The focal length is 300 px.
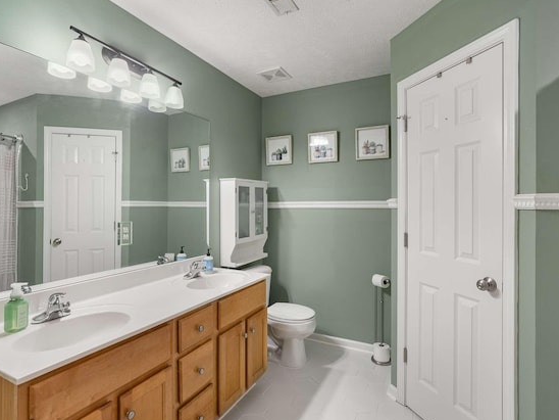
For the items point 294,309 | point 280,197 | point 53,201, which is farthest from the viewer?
point 280,197

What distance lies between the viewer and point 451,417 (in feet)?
5.75

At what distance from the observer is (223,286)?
199 cm

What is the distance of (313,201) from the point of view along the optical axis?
9.86ft

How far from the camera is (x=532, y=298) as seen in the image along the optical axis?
135cm

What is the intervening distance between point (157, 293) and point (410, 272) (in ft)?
5.24

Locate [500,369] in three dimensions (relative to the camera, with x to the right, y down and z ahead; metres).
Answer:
(1.05, 0.76, 1.49)

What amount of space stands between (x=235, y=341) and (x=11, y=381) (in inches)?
46.3

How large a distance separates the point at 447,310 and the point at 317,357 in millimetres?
1358

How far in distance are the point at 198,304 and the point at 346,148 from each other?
2.02m

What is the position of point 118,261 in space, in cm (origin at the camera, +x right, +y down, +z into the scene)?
(-95, 30, 172)

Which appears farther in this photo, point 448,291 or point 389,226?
point 389,226

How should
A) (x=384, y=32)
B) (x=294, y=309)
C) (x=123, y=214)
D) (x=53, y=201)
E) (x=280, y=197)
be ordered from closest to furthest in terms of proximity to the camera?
(x=53, y=201) → (x=123, y=214) → (x=384, y=32) → (x=294, y=309) → (x=280, y=197)

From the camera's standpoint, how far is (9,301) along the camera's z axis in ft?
3.70

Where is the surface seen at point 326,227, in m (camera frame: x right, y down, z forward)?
(0.46, 0.17, 2.96)

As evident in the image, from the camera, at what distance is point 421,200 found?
1.93 metres

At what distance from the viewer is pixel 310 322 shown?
2491 mm

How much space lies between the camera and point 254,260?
112 inches

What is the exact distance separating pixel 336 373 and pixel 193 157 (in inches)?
81.2

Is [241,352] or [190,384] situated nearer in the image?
[190,384]

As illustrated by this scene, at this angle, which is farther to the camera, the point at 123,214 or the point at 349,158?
the point at 349,158

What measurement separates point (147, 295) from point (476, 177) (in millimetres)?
1870

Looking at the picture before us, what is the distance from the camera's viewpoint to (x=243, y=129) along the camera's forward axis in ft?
9.52
